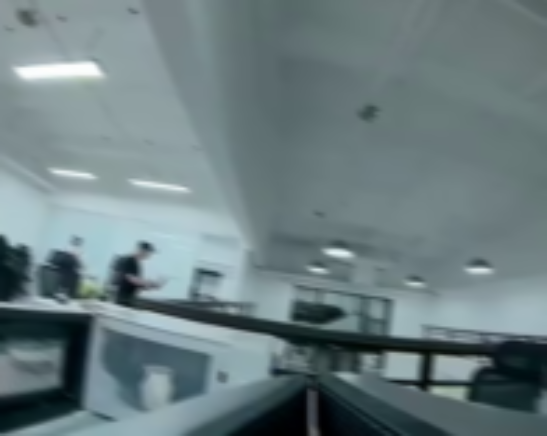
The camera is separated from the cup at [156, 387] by 0.54 metres.
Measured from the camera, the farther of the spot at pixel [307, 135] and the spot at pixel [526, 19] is the spot at pixel [307, 135].
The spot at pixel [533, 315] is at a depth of 4.02 metres.
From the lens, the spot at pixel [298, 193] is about 5.18 metres away.
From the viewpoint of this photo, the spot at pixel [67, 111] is 4.15 metres away.
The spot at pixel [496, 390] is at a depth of 0.84 metres.
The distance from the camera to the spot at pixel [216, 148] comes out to 2.13 metres.
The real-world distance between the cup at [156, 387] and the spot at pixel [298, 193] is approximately 4.77 metres.
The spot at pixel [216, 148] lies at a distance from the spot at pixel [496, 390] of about 2.27 metres.
